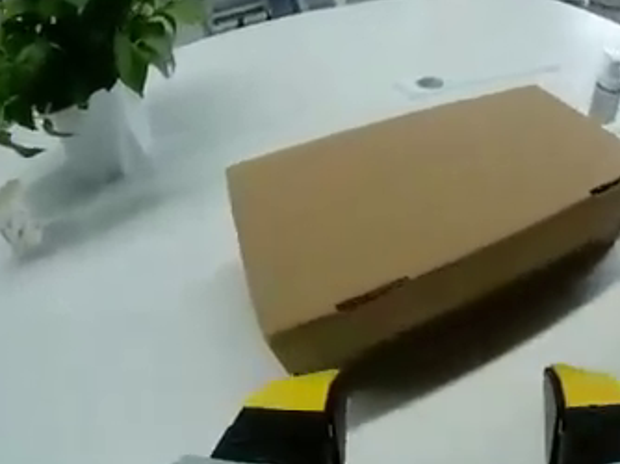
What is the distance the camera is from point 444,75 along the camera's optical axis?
0.549 meters

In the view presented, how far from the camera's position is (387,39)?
27.46 inches

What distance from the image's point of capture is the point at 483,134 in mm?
274

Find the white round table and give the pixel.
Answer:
(47, 327)

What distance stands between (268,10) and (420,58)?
8.219 feet

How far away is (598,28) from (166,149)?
0.970 metres

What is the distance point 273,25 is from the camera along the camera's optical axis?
2.996 ft

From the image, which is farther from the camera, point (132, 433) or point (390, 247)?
point (132, 433)

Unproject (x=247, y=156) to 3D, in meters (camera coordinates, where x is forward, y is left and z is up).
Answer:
(0.479, 0.079, 0.089)

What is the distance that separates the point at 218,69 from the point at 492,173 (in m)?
0.648

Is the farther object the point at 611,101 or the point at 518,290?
the point at 611,101

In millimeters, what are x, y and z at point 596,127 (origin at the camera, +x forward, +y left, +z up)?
(255, -233, 88)

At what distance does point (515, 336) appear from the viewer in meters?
0.248

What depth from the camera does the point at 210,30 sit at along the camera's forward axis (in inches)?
108.80

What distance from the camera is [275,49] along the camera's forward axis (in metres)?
0.760

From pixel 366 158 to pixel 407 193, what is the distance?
49 millimetres

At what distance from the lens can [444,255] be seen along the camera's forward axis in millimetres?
205

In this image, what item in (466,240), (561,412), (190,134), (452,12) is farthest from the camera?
(452,12)

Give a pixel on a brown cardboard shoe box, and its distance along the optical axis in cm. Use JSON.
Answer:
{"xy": [420, 219], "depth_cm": 22.7}

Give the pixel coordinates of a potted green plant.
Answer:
(75, 34)
